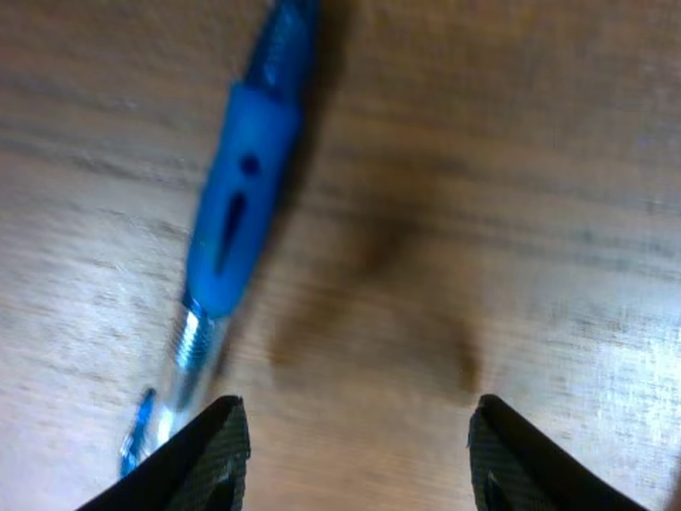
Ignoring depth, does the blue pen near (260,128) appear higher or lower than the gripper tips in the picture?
higher
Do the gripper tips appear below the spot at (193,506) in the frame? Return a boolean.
false
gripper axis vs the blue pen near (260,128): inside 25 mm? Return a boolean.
false
